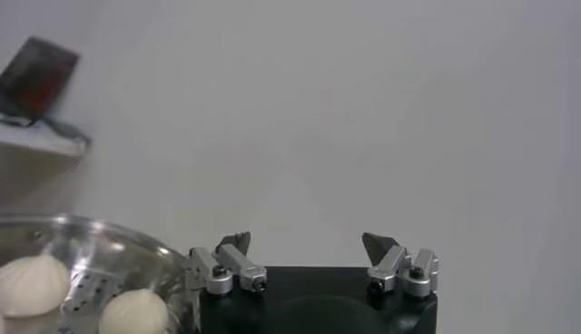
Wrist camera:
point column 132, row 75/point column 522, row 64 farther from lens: point column 132, row 75
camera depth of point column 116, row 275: 0.447 m
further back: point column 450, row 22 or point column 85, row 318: point column 450, row 22
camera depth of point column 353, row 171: 0.467 m
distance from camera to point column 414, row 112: 0.443 m
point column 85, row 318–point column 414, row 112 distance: 0.513 m
